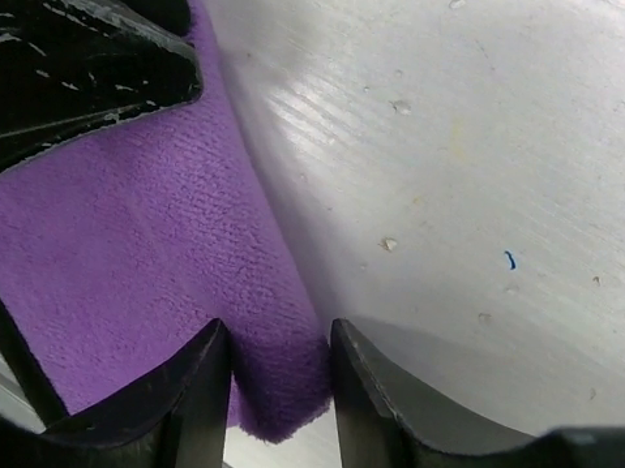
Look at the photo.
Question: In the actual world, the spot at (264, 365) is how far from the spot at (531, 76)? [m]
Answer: 0.097

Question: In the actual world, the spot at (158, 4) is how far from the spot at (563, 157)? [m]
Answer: 0.102

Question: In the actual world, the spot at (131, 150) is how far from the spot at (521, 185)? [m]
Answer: 0.101

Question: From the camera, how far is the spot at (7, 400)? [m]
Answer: 0.234

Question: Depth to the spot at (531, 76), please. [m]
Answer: 0.117

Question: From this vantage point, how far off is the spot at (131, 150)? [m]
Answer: 0.140

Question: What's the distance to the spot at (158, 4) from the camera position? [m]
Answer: 0.126

